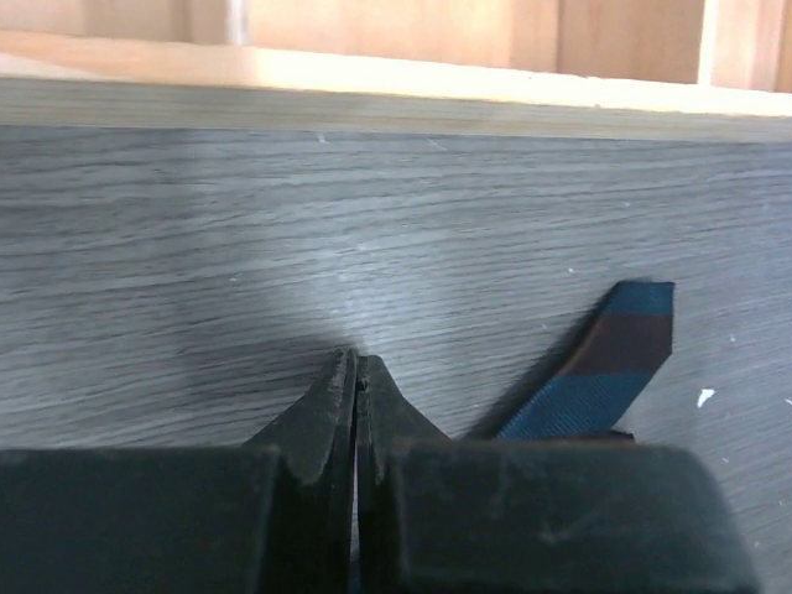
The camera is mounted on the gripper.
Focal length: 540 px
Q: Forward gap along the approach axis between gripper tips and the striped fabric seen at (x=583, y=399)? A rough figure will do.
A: about 1 cm
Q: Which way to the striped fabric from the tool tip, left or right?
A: right
